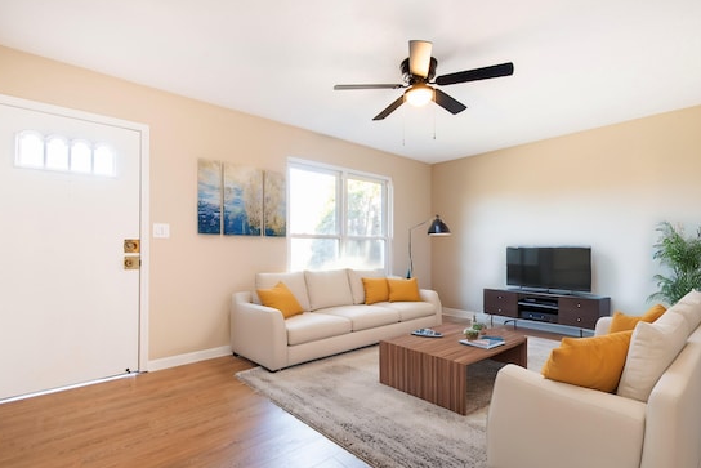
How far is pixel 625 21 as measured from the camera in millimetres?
2355

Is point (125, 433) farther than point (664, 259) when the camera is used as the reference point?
No

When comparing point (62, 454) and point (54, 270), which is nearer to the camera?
point (62, 454)

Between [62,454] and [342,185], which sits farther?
[342,185]

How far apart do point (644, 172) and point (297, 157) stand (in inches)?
161

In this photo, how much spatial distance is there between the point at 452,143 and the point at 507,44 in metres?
2.44

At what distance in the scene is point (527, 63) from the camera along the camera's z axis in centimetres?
290

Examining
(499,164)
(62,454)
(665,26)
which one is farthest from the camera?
(499,164)

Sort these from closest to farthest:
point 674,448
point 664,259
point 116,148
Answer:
point 674,448 < point 116,148 < point 664,259

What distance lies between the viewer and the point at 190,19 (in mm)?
2400

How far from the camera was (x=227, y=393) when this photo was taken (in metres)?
2.70

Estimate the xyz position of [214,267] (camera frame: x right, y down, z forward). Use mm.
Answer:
(-1428, 360, 3692)

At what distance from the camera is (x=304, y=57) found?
2.83 m

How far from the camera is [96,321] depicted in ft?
9.69

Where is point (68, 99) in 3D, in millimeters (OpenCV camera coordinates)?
(-2292, -1085, 2931)

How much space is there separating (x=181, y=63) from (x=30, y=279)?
80.7 inches

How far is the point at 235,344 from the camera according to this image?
11.9 ft

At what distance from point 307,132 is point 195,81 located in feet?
5.13

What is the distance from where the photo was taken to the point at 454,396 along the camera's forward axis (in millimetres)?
2354

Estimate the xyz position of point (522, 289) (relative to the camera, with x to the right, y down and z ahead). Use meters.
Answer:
(2.42, 0.79, 4.87)

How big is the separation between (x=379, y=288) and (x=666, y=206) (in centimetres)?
336

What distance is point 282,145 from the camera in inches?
170

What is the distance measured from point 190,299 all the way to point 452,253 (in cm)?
413
